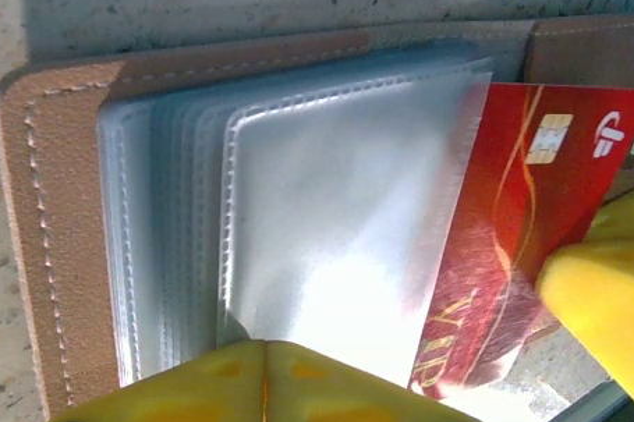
Query: How far to the left or right of where the gripper is pointing is the tan card holder at (48, 105), in centimetres? Reply in plain English.
Result: Around 2.6 cm to the left.
Query: How deep is the red credit card at (552, 146) relative to the fingertips, in the gripper's pointing direction, in centimetres? Reply in plain English.
Result: 3.3 cm forward.
Query: Tell me whether the red credit card at (552, 146) sits left of the fingers.
Result: No
